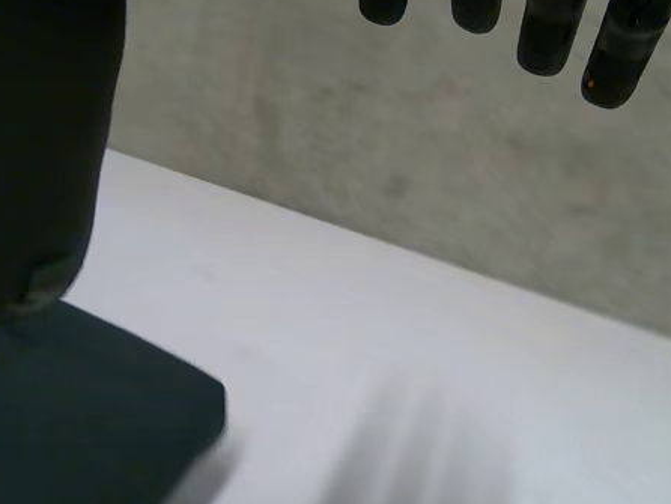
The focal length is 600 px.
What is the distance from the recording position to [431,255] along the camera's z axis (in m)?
0.71

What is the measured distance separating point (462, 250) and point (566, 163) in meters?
0.15

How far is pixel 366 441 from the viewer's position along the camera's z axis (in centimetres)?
35.2

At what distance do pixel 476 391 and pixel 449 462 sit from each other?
0.09 metres

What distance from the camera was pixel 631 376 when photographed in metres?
0.53

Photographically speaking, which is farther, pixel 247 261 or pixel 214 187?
pixel 214 187

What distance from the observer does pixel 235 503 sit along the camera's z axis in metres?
0.29

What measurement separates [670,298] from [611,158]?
17.2cm

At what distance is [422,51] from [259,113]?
213 millimetres

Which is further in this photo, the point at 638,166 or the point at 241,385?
the point at 638,166

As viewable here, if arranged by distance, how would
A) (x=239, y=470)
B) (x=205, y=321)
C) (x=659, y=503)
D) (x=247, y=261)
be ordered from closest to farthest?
(x=239, y=470) < (x=659, y=503) < (x=205, y=321) < (x=247, y=261)

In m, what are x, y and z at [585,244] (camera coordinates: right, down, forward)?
(0.283, -0.008, 0.657)

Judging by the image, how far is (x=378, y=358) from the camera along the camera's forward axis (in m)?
0.45

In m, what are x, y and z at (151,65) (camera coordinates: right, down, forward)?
(-0.235, -0.238, 0.760)

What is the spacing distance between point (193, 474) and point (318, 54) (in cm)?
52.3

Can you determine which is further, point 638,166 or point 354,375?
point 638,166

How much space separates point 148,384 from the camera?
0.946ft

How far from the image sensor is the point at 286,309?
1.596 ft

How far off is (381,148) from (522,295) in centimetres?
23.6

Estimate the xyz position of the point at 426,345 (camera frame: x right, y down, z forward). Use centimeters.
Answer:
(7.5, 7.6, 48.6)

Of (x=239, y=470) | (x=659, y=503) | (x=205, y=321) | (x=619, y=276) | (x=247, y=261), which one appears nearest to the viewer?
(x=239, y=470)

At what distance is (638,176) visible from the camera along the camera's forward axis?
24.41 inches

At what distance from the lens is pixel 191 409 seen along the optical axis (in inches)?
10.90
